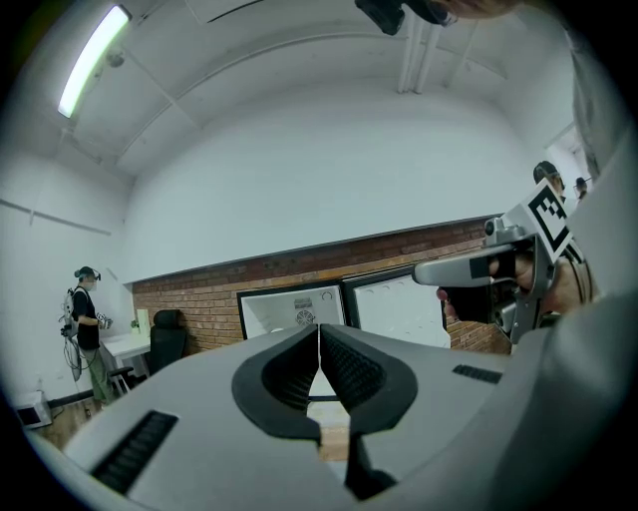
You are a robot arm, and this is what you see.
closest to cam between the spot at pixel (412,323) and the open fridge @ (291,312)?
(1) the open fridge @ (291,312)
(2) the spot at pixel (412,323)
2
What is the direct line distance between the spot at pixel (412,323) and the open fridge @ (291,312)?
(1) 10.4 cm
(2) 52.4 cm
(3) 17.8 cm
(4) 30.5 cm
2
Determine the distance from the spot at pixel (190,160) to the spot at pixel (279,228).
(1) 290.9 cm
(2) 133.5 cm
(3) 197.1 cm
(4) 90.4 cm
2
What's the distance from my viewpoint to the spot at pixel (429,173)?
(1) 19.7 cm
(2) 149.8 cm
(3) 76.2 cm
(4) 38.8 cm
3
